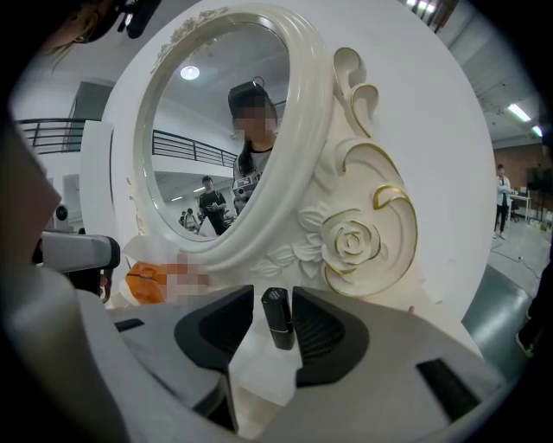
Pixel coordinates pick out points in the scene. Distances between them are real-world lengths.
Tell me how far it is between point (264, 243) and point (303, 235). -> 4.8 centimeters
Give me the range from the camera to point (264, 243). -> 15.7 centimeters
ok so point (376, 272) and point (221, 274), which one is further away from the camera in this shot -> Point (221, 274)
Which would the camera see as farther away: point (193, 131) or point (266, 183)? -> Point (193, 131)
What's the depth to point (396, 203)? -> 10.6 centimeters
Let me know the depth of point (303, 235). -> 14.8 centimeters
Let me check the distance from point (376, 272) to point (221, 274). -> 23.0 centimeters
